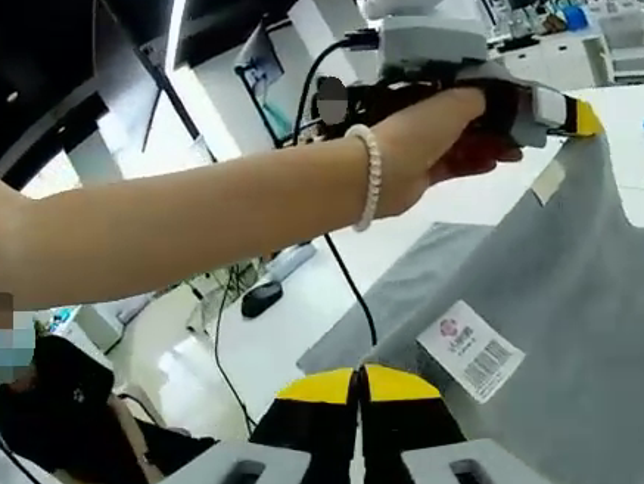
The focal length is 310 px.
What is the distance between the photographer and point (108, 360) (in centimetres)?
296.9

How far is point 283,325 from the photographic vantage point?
52.1cm

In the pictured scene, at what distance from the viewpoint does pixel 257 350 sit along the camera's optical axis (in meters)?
0.500

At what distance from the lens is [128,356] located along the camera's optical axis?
2.974 m

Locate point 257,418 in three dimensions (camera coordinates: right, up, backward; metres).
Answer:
(-0.091, -0.237, -0.366)

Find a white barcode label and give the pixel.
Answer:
[469,347]

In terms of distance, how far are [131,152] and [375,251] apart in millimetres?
4705

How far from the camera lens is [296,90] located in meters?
4.597

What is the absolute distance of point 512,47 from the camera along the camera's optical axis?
77.48 inches

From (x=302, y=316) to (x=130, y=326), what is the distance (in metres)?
4.363

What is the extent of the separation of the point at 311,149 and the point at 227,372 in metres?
0.457

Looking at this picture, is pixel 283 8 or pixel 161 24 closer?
pixel 161 24

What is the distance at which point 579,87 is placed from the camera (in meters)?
1.619

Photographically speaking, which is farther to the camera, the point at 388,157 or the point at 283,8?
the point at 283,8

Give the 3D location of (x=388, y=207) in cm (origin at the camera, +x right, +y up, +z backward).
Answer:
(3.6, 1.9, -16.5)

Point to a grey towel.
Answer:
[569,312]

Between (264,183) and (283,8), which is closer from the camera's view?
(264,183)

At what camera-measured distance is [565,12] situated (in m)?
1.771

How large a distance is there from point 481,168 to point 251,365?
436 millimetres
